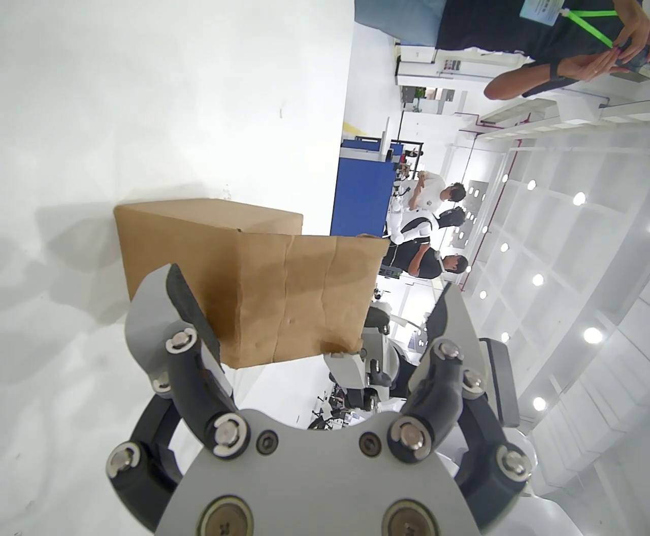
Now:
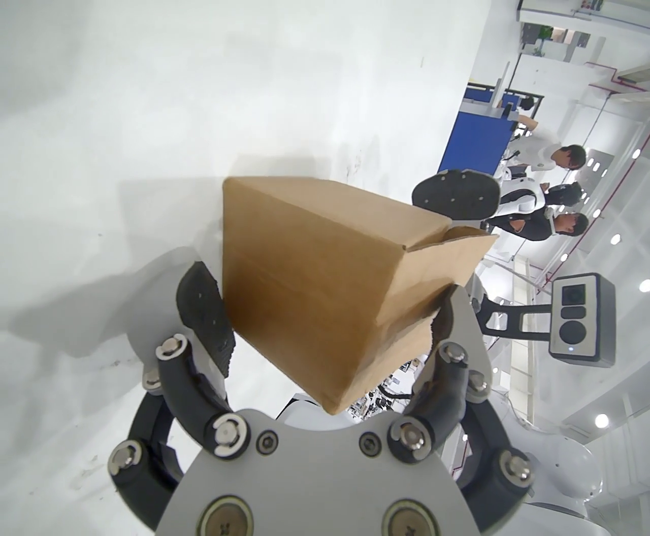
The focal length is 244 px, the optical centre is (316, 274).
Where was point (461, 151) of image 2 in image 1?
[359, 190]
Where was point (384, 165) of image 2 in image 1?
[263, 199]
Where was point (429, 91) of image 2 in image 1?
[298, 138]
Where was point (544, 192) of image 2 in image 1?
[436, 217]
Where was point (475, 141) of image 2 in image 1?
[368, 181]
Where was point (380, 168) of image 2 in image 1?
[258, 201]
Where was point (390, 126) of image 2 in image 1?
[258, 165]
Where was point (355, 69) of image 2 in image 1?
[197, 116]
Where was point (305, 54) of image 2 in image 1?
[132, 103]
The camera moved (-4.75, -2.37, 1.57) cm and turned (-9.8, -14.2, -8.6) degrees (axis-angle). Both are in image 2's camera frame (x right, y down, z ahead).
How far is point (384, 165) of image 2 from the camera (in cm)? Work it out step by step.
Match in image 1: (263, 199)
Lens distortion: small
With the camera's turn undone = (263, 199) rotated by (9.8, 14.2, 8.6) degrees = (338, 149)
Parallax in x = 338 - 384 = -46 px
Pixels from centre = 338 - 316 = 22 px
Depth = (focal length · move right - pixels from centre · move ahead) / parallax = (244 · (-4.75) - 22 · 1.57) / (-46) = (-1159 - 34.54) / (-46) = -1193.54 / (-46) = 25.9 cm
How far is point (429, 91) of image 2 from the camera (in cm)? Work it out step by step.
Match in image 1: (298, 138)
Lens distortion: too large to triangulate
Depth by eye ≈ 27.1 cm
